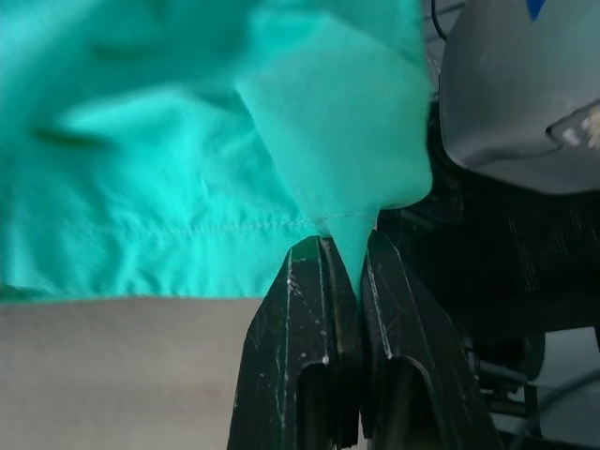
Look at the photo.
Give me the depth of the spot at (164, 268). In m, please. -> 0.12
Is it the case that the spot at (87, 225) is closer to the camera than the spot at (372, 314)? -> No.
Which of the spot at (286, 225) or the spot at (341, 183) is the shorter distance from the camera? -> spot at (341, 183)
Camera-wise, the spot at (90, 209) or the spot at (290, 286), which is closer? -> spot at (290, 286)
Please compute the straight-line distance between the spot at (87, 225) and the spot at (341, 183). In m, please. -> 0.08
